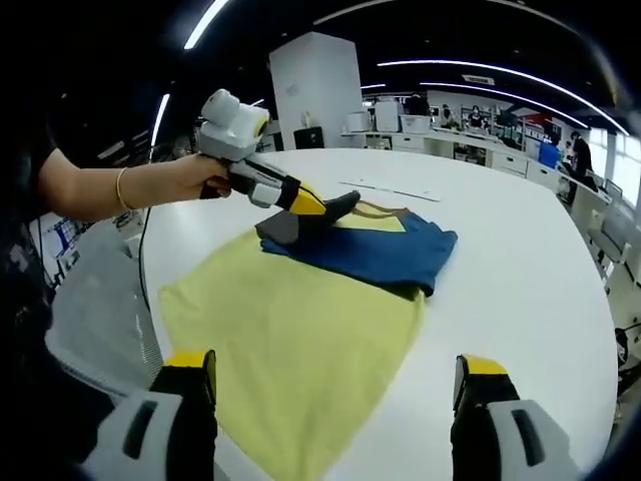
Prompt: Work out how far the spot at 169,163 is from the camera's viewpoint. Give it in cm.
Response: 17.4 centimetres or so.

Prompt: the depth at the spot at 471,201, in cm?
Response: Around 42.5 centimetres.

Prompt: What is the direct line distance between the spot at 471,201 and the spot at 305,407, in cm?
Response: Straight line: 52.9 centimetres.

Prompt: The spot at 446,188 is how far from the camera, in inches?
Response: Estimated at 19.6 inches.

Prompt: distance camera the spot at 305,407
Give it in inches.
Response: Close to 5.7 inches.

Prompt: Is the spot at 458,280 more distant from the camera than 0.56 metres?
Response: no

